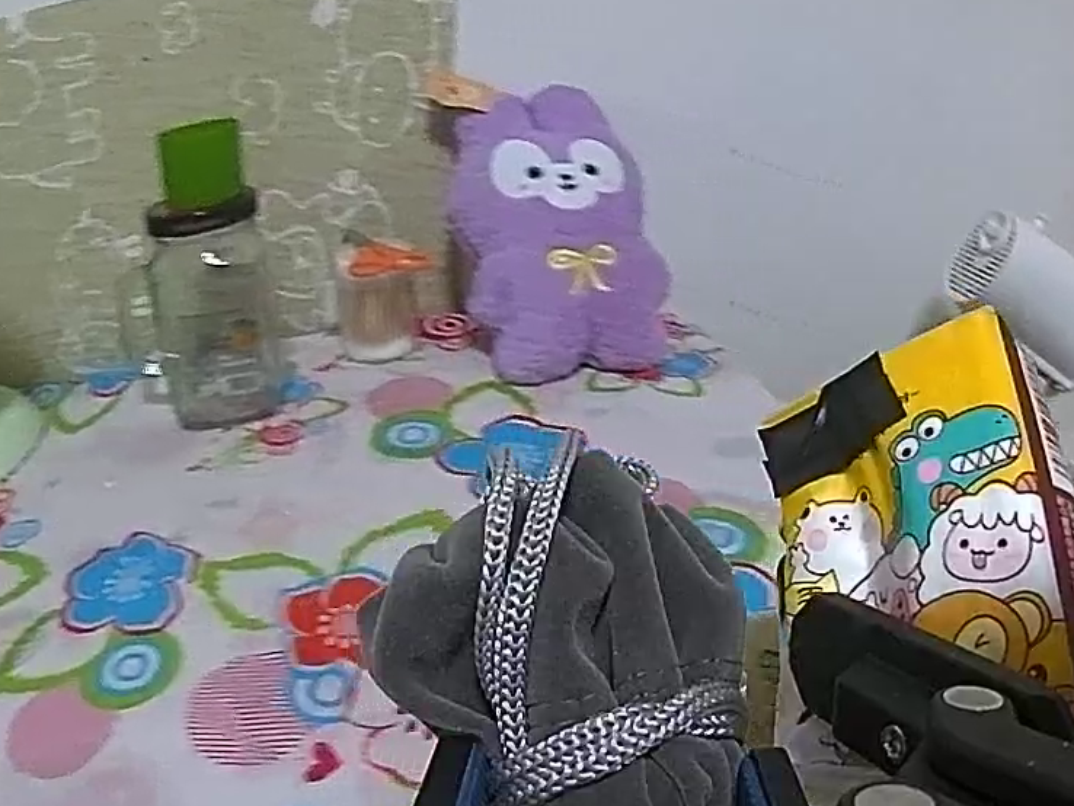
The purple plush toy at (542, 188) is at a depth of 0.56 m.
To grasp the purple plush toy at (542, 188), the gripper must open about 0.12 m.
Looking at the green lid at (203, 175) and the flowered bench cloth at (89, 726), what sits nearer the lens is the flowered bench cloth.
